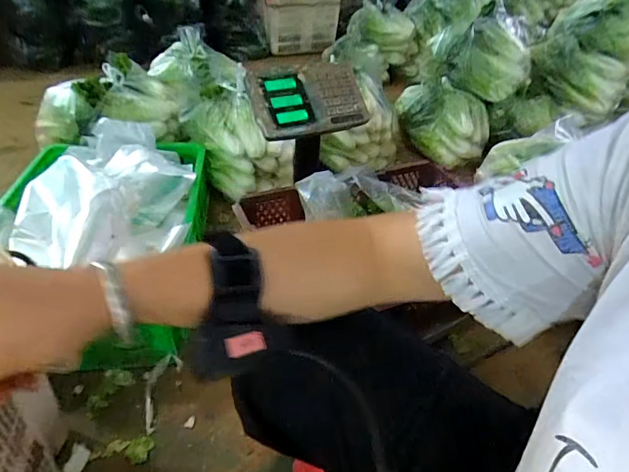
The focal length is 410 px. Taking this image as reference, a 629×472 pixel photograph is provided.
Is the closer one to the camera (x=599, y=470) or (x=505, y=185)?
(x=599, y=470)

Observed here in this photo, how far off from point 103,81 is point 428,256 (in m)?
1.088

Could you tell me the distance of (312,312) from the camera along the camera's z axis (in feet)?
1.064

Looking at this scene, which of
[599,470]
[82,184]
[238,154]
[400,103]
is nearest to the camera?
[599,470]

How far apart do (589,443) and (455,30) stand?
1449mm

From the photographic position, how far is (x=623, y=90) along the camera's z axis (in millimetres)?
1339

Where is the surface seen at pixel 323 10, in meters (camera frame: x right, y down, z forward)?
(0.050, -1.256, 2.281)

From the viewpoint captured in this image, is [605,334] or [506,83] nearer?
[605,334]

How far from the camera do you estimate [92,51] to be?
192.9cm

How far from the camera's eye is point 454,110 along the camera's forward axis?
135.4 centimetres

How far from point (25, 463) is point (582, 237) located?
24.12 inches

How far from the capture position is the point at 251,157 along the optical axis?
106.6 centimetres

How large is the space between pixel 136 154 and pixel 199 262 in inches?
27.84

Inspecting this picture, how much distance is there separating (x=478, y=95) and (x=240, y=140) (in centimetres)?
83.1

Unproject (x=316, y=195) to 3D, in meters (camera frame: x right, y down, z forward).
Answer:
(0.002, -0.051, 0.517)

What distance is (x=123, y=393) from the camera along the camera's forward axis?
706mm

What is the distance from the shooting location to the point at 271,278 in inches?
12.29

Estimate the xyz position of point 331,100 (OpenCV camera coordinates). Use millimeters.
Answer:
(35, -280, 846)

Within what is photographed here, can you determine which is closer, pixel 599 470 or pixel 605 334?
pixel 599 470

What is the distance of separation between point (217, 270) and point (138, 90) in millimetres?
983

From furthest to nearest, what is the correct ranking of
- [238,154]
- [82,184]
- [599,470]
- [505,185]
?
[238,154] > [82,184] > [505,185] > [599,470]

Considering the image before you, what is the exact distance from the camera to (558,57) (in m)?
1.359

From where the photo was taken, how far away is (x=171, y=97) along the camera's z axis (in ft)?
3.733
